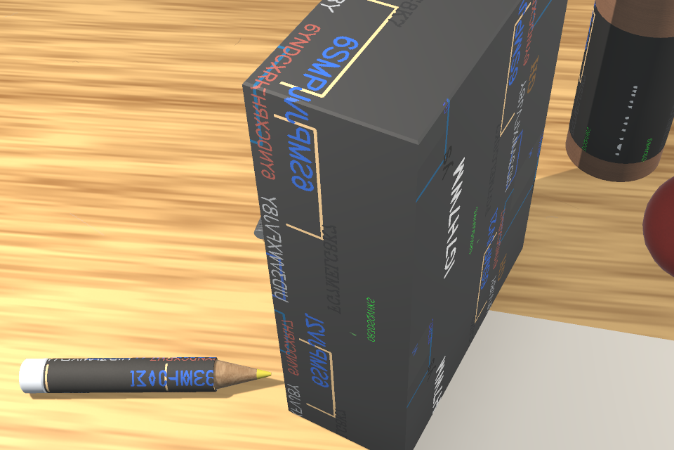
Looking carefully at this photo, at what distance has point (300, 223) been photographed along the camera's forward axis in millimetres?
322

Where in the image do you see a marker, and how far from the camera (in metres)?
[133, 375], 0.434 metres

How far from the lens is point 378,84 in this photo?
0.925 ft

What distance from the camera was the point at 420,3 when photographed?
310 mm

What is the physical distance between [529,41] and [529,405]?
0.590ft

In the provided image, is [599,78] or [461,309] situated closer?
[461,309]

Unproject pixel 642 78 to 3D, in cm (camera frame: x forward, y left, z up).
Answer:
(47.3, -15.9, 7.6)

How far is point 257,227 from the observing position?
50.1cm

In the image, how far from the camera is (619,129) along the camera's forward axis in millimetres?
500

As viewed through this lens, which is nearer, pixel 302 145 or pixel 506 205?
pixel 302 145

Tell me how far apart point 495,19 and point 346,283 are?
4.20 inches

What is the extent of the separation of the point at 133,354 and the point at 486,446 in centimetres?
18.1

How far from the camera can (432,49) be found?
0.293 metres

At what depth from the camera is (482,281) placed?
426mm

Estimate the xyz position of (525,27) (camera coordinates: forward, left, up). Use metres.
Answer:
(0.329, -0.068, 0.072)

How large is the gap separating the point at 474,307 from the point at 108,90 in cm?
30.4

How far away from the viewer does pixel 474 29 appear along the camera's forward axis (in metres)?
0.299

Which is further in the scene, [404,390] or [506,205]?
[506,205]
